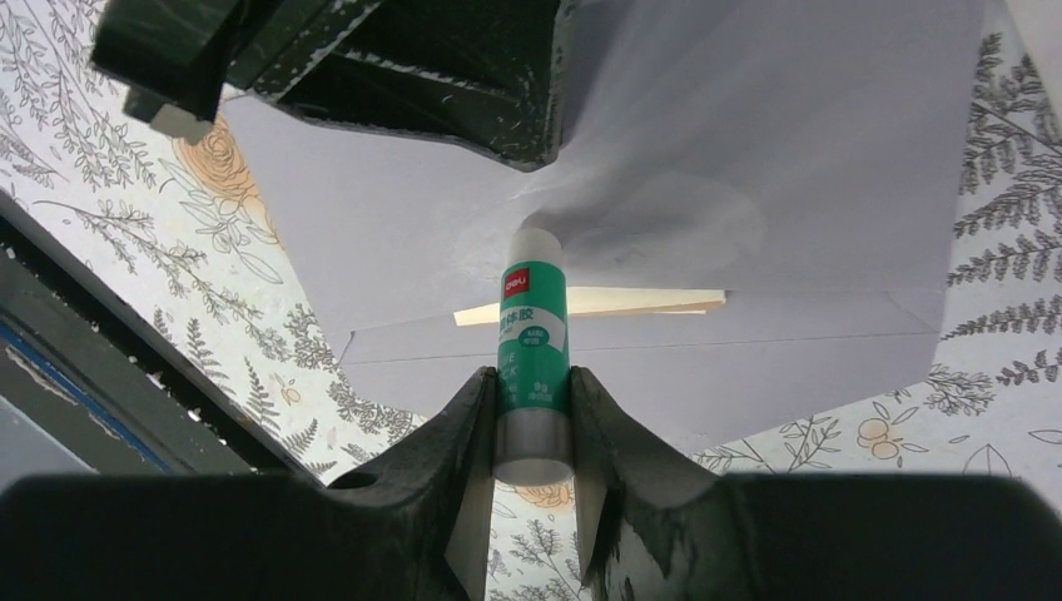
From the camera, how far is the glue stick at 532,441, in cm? About 12.3 centimetres.
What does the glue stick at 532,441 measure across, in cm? Maybe 1.8 centimetres.
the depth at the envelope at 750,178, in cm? Around 15.4 centimetres.
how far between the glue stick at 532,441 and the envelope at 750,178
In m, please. That's roughly 0.097 metres.
